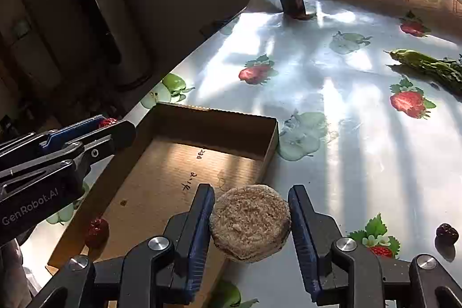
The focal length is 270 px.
Input: Jaw opening for the round tan cake?
Output: 30 millimeters
Input: The shallow cardboard box or the round tan cake, which one's closer?
Output: the round tan cake
Input: How far is the shallow cardboard box located at column 182, row 147 to the round tan cake located at column 249, row 221?
Output: 295 millimeters
